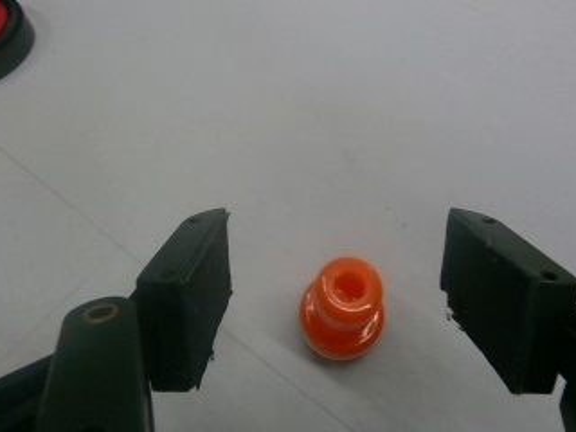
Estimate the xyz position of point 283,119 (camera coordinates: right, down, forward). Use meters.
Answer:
(-0.002, -0.043, 0.175)

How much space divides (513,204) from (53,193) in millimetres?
185

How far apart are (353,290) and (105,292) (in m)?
0.090

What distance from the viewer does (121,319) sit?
2.60 inches

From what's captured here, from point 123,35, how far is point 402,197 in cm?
16.7

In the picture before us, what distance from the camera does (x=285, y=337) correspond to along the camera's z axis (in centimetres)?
13.0

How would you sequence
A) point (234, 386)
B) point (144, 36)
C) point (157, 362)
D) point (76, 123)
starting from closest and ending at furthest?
1. point (157, 362)
2. point (234, 386)
3. point (76, 123)
4. point (144, 36)

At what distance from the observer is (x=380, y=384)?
0.399ft

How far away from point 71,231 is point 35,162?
4.1 centimetres

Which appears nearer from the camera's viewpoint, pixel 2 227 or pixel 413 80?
pixel 2 227

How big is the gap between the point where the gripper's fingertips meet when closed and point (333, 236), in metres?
0.035

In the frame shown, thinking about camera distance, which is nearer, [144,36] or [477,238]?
[477,238]

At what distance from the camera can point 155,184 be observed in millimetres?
161

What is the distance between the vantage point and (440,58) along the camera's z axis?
191 millimetres

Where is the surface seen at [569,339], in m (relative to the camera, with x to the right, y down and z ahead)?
(0.049, 0.022, 0.066)

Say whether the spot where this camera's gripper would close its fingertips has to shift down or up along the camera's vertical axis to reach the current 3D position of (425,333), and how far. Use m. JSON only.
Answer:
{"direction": "down", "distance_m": 0.031}

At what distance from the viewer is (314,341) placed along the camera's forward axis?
0.389 ft

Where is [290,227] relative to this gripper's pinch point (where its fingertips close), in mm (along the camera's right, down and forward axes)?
(-12, -4, 37)

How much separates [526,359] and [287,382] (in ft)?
0.242

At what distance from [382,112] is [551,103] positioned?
0.260 feet

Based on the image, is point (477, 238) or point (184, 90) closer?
point (477, 238)

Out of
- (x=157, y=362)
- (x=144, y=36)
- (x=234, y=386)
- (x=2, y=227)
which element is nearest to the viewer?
(x=157, y=362)

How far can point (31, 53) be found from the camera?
0.202 m

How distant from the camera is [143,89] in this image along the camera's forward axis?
187 mm

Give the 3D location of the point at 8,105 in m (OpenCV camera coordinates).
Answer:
(-0.131, -0.052, 0.185)

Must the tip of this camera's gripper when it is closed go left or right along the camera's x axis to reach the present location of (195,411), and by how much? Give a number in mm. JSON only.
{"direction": "left", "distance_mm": 41}

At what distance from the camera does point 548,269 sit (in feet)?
0.230
